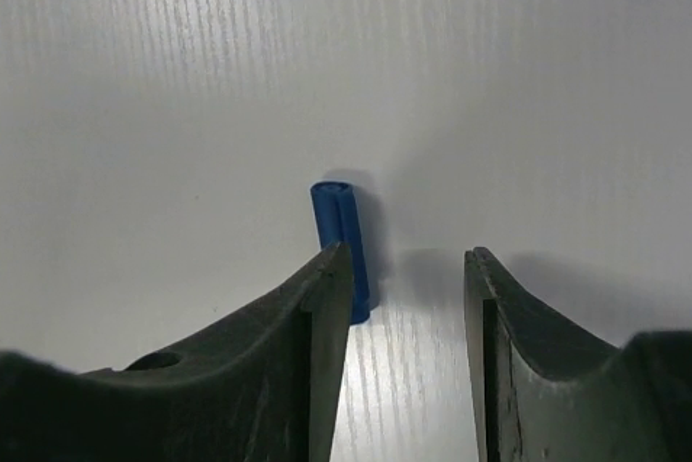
Q: Should the end effector go left or right so it's aligned with the small blue pen cap?
1. right
2. left
A: 2
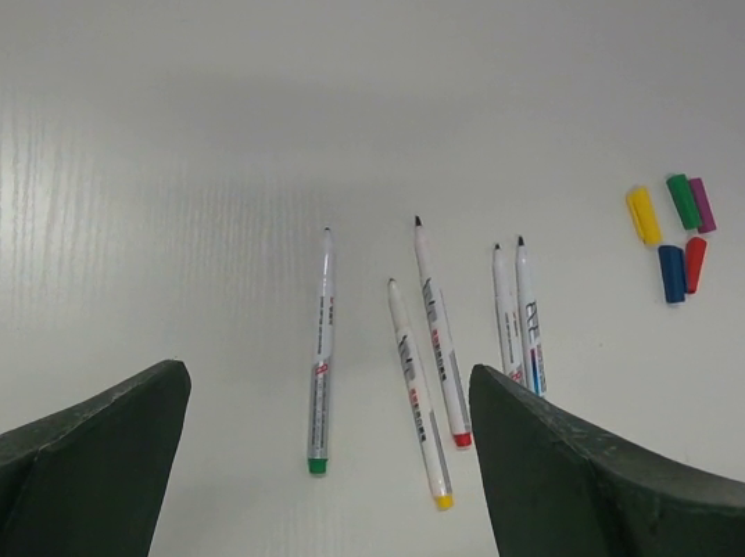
Q: Should the end effector go left or right so it's aligned with the yellow cap at (647, 225)?
1. right
2. left
A: 1
